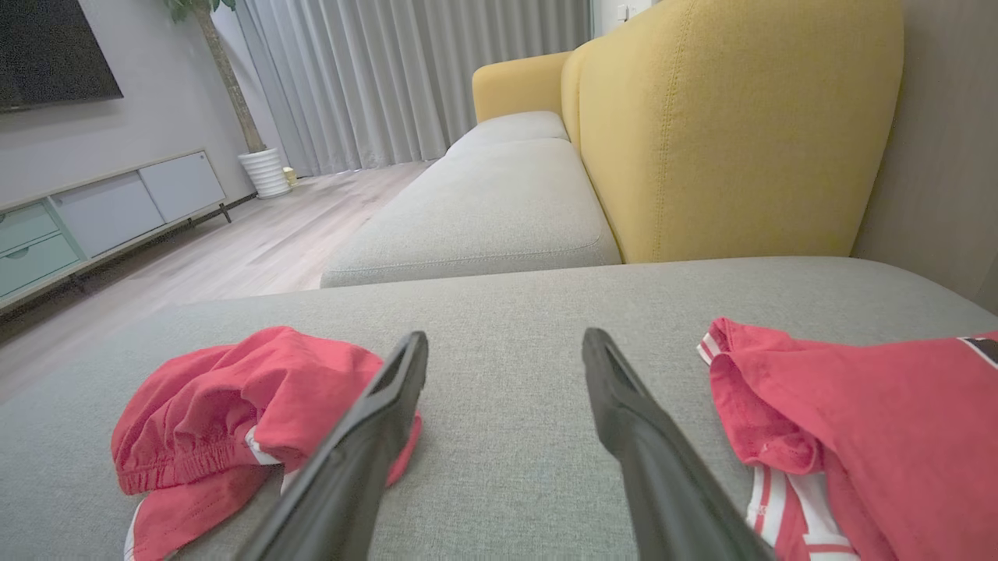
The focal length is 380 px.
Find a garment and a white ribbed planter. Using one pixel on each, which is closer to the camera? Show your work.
Garment: pixel (237, 407), depth ≈ 21.9 cm
White ribbed planter: pixel (261, 162), depth ≈ 309.4 cm
Depths: 21.9 < 309.4
Closer to the camera: garment
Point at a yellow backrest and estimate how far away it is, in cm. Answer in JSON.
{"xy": [736, 98], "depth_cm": 44.4}
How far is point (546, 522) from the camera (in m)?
0.209
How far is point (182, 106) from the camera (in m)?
2.625
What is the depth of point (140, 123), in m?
2.338
